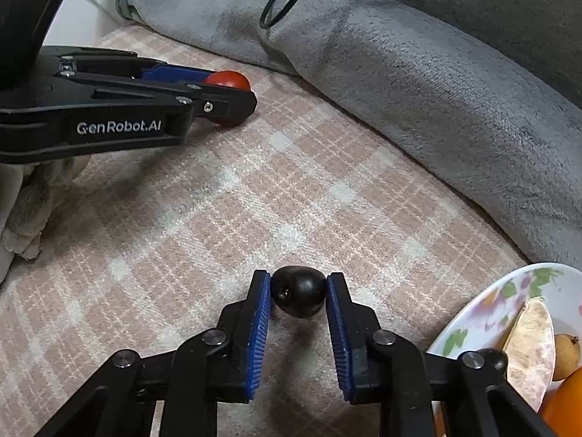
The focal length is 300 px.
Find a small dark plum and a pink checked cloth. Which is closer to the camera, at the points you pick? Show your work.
Small dark plum: at (298, 289), depth ≈ 11.7 cm
Pink checked cloth: at (156, 239), depth ≈ 14.6 cm
Compare the depths: 11.7 < 14.6
Closer to the camera: small dark plum
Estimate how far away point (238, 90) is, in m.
0.159
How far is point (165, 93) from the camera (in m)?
0.107
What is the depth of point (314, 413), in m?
0.109
